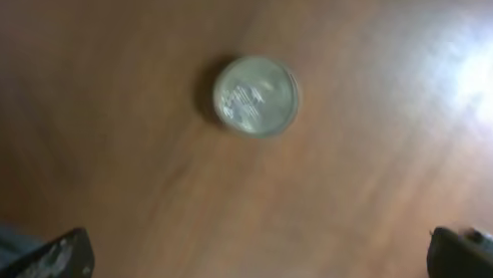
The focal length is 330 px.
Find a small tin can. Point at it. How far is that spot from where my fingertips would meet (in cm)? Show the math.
Where the fingertips would meet: pixel (262, 245), depth ~ 9.5 cm
Small tin can: pixel (256, 85), depth ~ 30.1 cm
Ahead = object depth - fingertip depth = 30.1 - 9.5 = 20.6 cm
Right of the fingertips ~ -0.6 cm
Down from the fingertips ~ -7.1 cm
Total distance = sqrt(ahead**2 + right**2 + down**2) = sqrt(20.6**2 + (-0.6)**2 + (-7.1)**2) = 21.8 cm
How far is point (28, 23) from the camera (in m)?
0.320
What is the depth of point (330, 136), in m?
0.341
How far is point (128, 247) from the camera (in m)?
0.368
